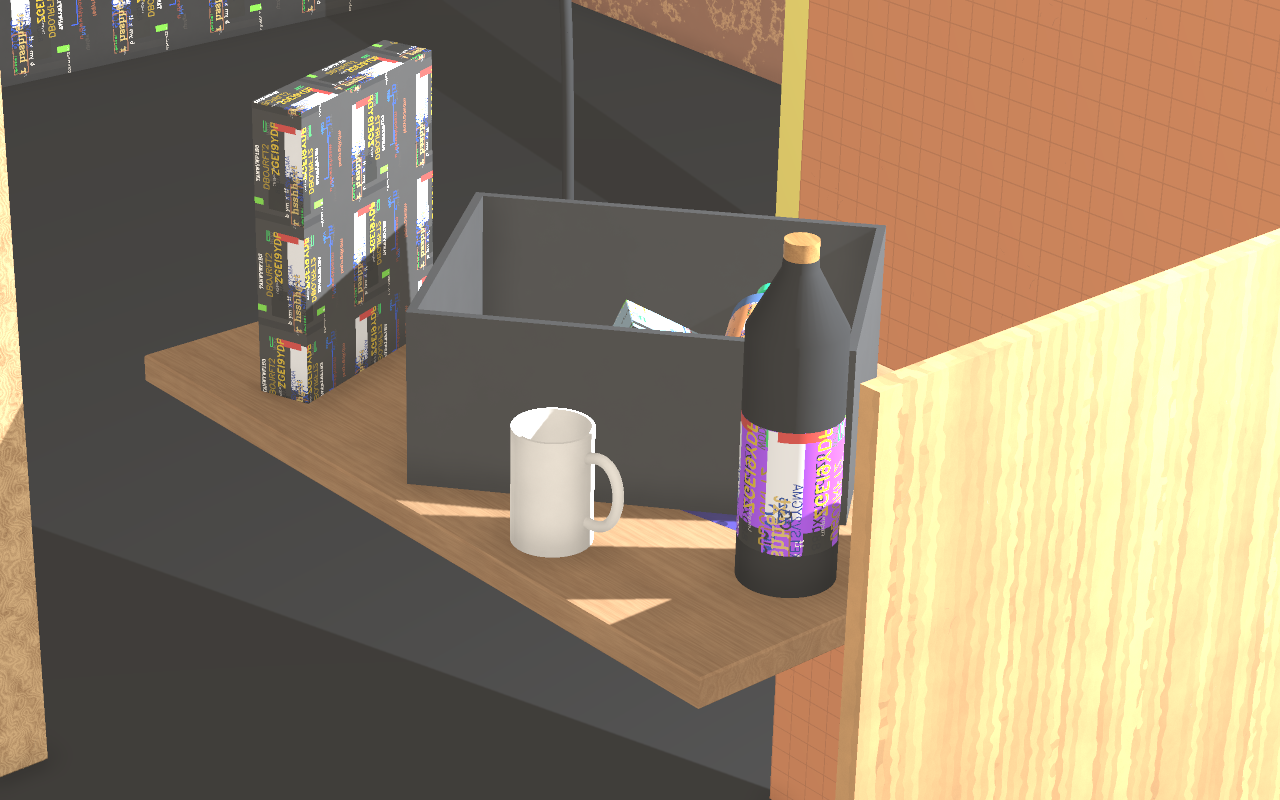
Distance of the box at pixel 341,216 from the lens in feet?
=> 9.4 feet.
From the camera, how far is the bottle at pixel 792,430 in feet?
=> 8.2 feet.
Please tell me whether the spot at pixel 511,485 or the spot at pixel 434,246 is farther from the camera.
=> The spot at pixel 434,246.
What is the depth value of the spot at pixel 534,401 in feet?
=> 8.8 feet.
